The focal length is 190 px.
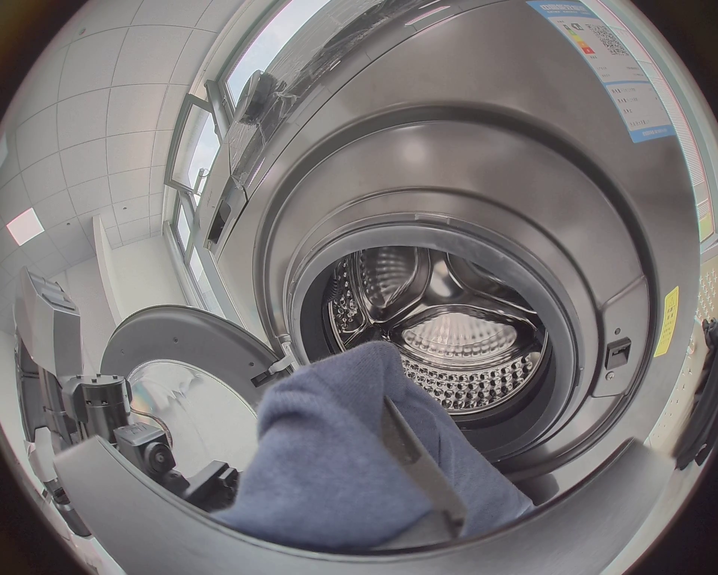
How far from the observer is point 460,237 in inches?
4.29

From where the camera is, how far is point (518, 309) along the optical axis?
1.139ft

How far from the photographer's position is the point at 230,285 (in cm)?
31.9

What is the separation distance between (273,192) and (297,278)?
0.307 feet

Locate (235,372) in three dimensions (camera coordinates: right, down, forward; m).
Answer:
(-0.188, 0.131, 0.248)

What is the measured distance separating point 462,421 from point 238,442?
346 millimetres

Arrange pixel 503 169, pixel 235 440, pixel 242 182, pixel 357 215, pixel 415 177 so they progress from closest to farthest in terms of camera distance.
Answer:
pixel 503 169 → pixel 415 177 → pixel 357 215 → pixel 242 182 → pixel 235 440

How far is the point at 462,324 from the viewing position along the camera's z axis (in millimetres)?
427

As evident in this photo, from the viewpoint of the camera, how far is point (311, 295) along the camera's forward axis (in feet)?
0.738

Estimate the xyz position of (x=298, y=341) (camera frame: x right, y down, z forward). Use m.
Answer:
(-0.084, 0.077, 0.257)

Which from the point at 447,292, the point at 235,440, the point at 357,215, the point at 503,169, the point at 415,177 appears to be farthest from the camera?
the point at 447,292

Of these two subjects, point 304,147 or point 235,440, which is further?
point 235,440

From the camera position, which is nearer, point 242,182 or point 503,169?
point 503,169

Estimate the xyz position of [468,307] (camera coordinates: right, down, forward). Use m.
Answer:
(0.244, 0.047, 0.401)

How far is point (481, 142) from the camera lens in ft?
0.270

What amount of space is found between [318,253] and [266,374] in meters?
0.213

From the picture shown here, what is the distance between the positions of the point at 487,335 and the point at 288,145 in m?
0.509

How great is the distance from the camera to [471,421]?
0.742 ft

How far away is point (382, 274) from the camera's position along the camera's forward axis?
19.73 inches

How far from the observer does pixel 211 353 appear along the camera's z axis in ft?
0.781

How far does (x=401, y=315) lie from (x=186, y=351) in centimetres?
47.3

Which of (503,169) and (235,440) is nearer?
(503,169)

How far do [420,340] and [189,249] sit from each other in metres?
3.623
